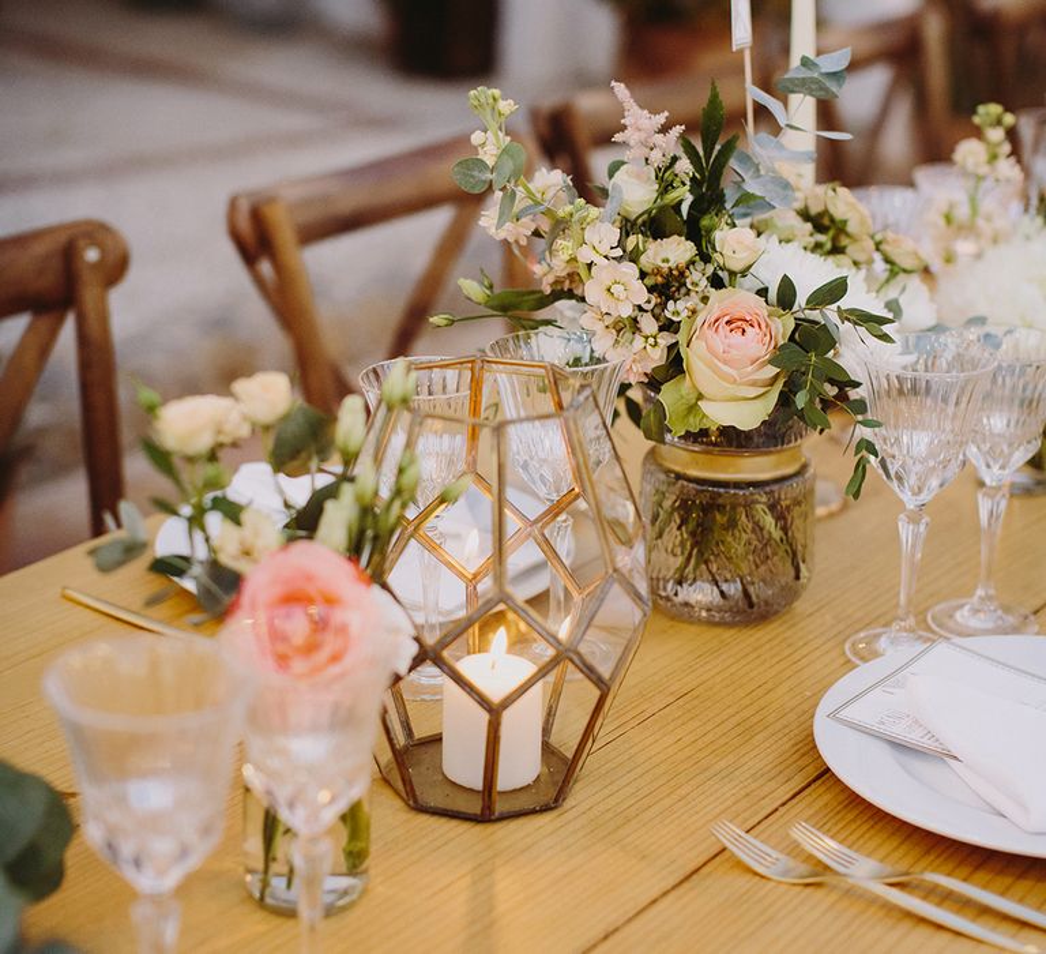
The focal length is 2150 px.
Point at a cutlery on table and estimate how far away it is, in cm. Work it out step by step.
Pixel: (123, 613)
Edge pixels: (61, 592), (198, 634)
Apparent size = sqrt((198 - 61)^2 + (634 - 592)^2) = 143 px
True size ≈ 7.5 cm
Depth = focal length * true size / apparent size = 2150 * 7.5 / 143 = 112.8 cm
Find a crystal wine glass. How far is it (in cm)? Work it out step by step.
Pixel: (431, 483)
Edge pixels: (428, 357), (431, 698)
Apparent size = sqrt((431 - 428)^2 + (698 - 357)^2) = 341 px
True size ≈ 19.6 cm
Depth = focal length * true size / apparent size = 2150 * 19.6 / 341 = 123.6 cm
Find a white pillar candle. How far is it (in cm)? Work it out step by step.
Pixel: (476, 720)
Edge pixels: (497, 789), (501, 627)
Apparent size = sqrt((501 - 497)^2 + (789 - 627)^2) = 162 px
True size ≈ 8.8 cm
Depth = focal length * true size / apparent size = 2150 * 8.8 / 162 = 116.8 cm
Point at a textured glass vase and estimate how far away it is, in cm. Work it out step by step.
Pixel: (729, 522)
Edge pixels: (707, 622), (749, 431)
Apparent size = sqrt((749 - 707)^2 + (622 - 431)^2) = 196 px
True size ≈ 12.5 cm
Depth = focal length * true size / apparent size = 2150 * 12.5 / 196 = 137.1 cm
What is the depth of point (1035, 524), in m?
1.585
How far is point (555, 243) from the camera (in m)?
1.309
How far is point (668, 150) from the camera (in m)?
1.302
